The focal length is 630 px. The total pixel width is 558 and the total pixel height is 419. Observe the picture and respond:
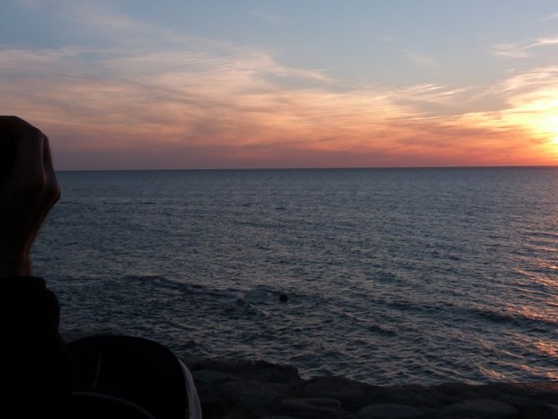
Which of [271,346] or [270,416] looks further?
[271,346]

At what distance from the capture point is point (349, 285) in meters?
24.5

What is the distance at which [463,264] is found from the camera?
30222 millimetres

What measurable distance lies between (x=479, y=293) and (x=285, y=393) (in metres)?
19.0

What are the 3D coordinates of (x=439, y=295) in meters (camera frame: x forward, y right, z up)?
(23.11, 5.62, -2.97)

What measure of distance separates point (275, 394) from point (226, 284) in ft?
61.2

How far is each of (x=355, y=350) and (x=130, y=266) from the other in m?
14.5

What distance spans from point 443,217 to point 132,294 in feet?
131

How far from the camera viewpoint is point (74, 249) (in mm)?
32638

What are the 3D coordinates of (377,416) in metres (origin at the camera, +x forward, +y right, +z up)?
(5.23, 0.76, -1.61)

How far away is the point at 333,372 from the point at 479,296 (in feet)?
35.0

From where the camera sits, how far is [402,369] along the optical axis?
48.5ft

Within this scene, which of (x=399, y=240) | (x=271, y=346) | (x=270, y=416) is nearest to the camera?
(x=270, y=416)

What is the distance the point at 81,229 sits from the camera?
42832 millimetres

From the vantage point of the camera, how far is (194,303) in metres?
20.6

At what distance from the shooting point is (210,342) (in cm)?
1610

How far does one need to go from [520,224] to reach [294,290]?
109 ft

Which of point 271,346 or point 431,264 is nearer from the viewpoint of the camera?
point 271,346

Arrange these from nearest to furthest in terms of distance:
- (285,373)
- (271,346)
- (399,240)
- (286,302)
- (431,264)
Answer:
(285,373), (271,346), (286,302), (431,264), (399,240)

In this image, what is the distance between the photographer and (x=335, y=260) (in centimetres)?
3076

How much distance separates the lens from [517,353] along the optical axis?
659 inches

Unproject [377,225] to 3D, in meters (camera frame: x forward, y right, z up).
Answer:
(48.88, 7.41, -1.10)
